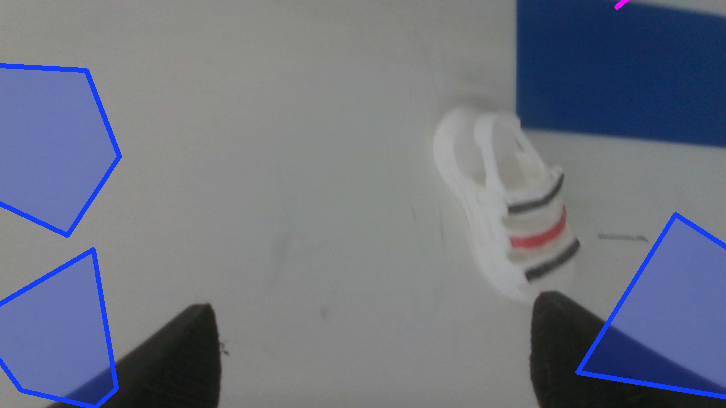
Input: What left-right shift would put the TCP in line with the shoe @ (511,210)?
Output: Approximately 7.8 cm to the right.
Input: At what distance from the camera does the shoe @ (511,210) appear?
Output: 28.6 cm or so.
